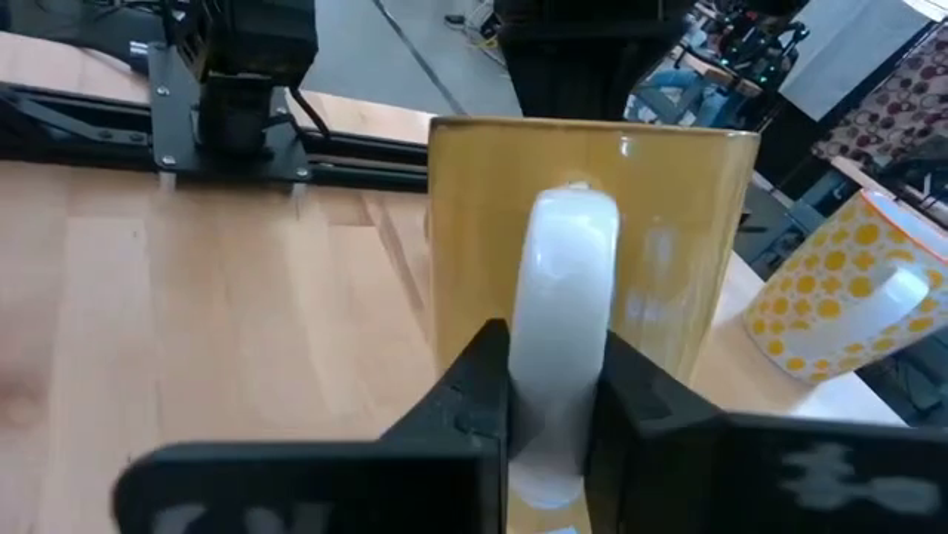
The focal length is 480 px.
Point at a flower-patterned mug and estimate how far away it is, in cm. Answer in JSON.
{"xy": [850, 303], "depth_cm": 27.2}
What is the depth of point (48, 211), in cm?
33.2
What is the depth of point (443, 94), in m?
3.10
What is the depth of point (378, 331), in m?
0.39
